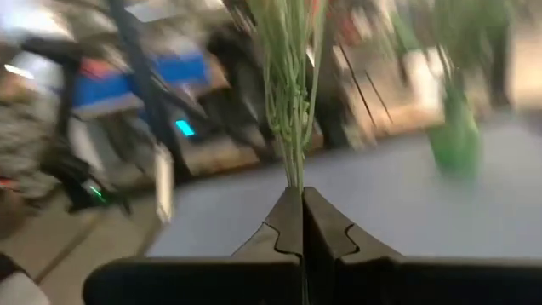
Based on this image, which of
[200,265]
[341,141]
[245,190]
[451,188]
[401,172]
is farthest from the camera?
[341,141]

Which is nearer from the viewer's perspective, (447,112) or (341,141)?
(447,112)

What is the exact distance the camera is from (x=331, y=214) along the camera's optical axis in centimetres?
8.0

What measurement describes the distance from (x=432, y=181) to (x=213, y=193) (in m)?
0.38

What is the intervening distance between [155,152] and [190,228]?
8.30 inches

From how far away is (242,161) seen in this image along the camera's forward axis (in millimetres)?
647

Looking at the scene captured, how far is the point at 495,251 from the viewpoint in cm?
27.1

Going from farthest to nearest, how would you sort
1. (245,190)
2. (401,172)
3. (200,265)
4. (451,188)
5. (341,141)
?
(341,141)
(245,190)
(401,172)
(451,188)
(200,265)

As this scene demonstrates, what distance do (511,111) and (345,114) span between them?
0.33m

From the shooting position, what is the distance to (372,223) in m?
0.35

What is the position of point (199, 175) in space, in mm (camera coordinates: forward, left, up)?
(629, 163, -54)

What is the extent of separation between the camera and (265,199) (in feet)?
1.55

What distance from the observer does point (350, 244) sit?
0.06 m

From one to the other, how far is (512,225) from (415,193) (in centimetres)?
11.3

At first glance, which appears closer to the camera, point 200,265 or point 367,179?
point 200,265

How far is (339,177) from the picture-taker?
0.48 metres

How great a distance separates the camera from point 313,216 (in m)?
0.08

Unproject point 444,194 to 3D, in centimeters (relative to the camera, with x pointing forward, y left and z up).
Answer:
(37.0, -24.0, -5.8)

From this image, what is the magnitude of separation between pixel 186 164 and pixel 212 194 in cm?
12.5

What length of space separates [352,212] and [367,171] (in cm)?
11.7

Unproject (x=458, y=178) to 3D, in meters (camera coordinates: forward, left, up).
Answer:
(0.393, -0.275, -0.038)

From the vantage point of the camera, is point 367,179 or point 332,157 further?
point 332,157

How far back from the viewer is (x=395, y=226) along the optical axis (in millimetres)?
340
